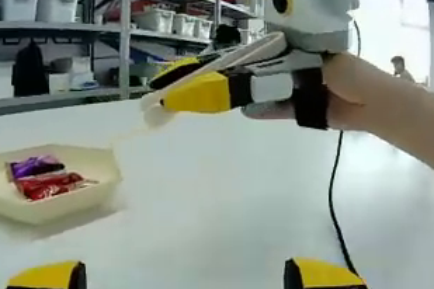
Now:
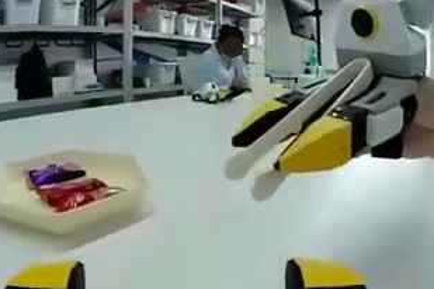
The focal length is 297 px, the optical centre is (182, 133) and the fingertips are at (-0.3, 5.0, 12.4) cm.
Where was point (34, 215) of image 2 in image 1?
[10, 206]
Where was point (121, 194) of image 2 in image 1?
[94, 186]
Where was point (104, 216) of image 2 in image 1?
[76, 207]
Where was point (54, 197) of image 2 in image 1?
[30, 188]
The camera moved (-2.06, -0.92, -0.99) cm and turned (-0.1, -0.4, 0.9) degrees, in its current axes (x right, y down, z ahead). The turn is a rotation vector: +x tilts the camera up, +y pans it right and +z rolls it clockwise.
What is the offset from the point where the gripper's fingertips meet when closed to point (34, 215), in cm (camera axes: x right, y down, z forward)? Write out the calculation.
Match in image 1: (10, 206)
Lens distortion: too large to triangulate
Depth by eye: about 25.4 cm
Right of the camera: about -14.3 cm
Down from the camera: about 7.9 cm
Offset = (right, down, depth) - fingertips = (-14.3, 7.9, 25.4) - (-0.3, 5.0, 12.4) = (-14.0, 2.9, 13.0) cm
Between the fingers? no
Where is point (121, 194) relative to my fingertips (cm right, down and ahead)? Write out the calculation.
Match in image 1: (94, 186)
Lens distortion: small
With the camera's turn undone = (94, 186) rotated by (0.1, 0.4, -0.9) degrees = (97, 187)
Parallax in x = 97 - 121 = -24 px
Pixels from centre = 97 - 182 = -85 px
Depth = (focal length * move right - pixels from centre * move ahead) / parallax = (297 * (-2.06) - (-85) * (-0.99)) / (-24) = (-611.82 - 84.15) / (-24) = -695.97 / (-24) = 29.0 cm
Right of the camera: about -6.1 cm
Down from the camera: about 6.1 cm
Offset = (right, down, depth) - fingertips = (-6.1, 6.1, 29.0) - (-0.3, 5.0, 12.4) = (-5.8, 1.1, 16.6) cm
Between the fingers? no
